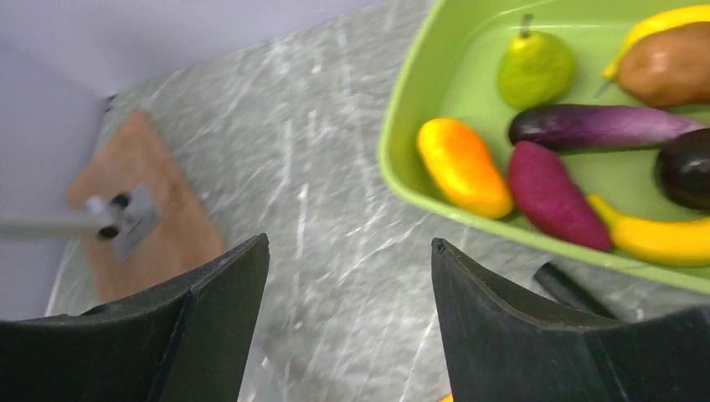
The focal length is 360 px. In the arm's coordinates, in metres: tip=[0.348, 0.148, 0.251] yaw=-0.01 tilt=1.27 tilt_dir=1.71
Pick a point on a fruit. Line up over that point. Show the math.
Fruit: at (538, 63)
Where the gripper would land: (463, 299)
Gap right in the image ≈ 0.099 m
Gap up in the image ≈ 0.192 m
Image right, in the arm's axes = (cos(yaw), sin(yaw)) = (cos(-0.01), sin(-0.01)) = (1.000, -0.010)
Image up, in the arm's axes = (-sin(yaw), cos(yaw)) = (0.010, 1.000)
Move = gap right · image right + gap up · image up = 0.099 · (1.000, -0.010) + 0.192 · (0.010, 1.000) = (0.101, 0.191) m
Goal = tip + move = (0.348, 0.148) + (0.101, 0.191) = (0.449, 0.339) m
Distance to move = √(0.101² + 0.191²) = 0.216 m
Lined up to begin with (within 0.02 m)? 0.216 ≥ 0.02, so no
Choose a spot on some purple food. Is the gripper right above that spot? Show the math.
Purple food: at (568, 127)
Where the gripper would land: (463, 299)
Gap right in the image ≈ 0.115 m
Gap up in the image ≈ 0.139 m
Image right, in the arm's axes = (cos(yaw), sin(yaw)) = (cos(-0.01), sin(-0.01)) = (1.000, -0.010)
Image up, in the arm's axes = (-sin(yaw), cos(yaw)) = (0.010, 1.000)
Move = gap right · image right + gap up · image up = 0.115 · (1.000, -0.010) + 0.139 · (0.010, 1.000) = (0.116, 0.138) m
Goal = tip + move = (0.348, 0.148) + (0.116, 0.138) = (0.464, 0.286) m
Distance to move = √(0.116² + 0.138²) = 0.180 m
Lined up (within 0.02 m)? 0.180 ≥ 0.02, so no
